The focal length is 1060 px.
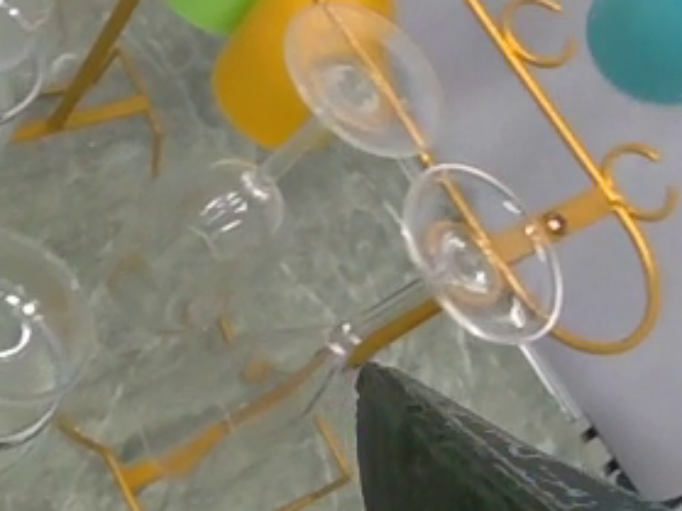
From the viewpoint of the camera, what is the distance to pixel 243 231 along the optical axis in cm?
46.3

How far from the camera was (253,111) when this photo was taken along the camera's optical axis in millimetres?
570

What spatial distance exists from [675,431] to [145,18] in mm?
532

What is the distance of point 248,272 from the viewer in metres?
0.479

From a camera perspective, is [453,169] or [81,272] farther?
[81,272]

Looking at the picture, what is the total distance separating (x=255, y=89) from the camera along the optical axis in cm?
56.1

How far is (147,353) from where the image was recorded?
27.38 inches

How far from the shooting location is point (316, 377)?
2.446 feet

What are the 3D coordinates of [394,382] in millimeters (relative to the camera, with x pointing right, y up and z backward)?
(6, -16, -138)

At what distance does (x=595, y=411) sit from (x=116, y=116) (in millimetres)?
487

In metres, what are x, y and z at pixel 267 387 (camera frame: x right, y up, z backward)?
(-0.052, -0.090, -0.733)

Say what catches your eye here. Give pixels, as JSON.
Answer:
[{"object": "gold wire rack", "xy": [558, 221]}]

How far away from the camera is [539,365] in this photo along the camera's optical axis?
920mm

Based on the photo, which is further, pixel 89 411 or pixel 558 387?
pixel 558 387

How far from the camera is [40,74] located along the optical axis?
323mm

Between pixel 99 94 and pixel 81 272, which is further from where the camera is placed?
pixel 99 94

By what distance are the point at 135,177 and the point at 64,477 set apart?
237 mm

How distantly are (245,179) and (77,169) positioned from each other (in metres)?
0.304
